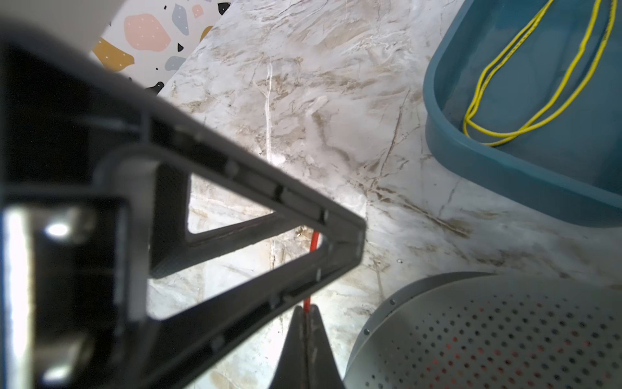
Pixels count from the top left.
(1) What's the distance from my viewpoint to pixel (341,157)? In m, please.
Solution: about 0.222 metres
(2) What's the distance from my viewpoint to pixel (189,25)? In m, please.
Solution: about 0.391 metres
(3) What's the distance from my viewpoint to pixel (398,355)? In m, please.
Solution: about 0.111 metres
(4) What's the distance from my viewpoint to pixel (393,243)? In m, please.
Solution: about 0.186 metres
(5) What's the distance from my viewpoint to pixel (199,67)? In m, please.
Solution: about 0.336 metres
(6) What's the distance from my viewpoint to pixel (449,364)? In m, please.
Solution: about 0.104 metres
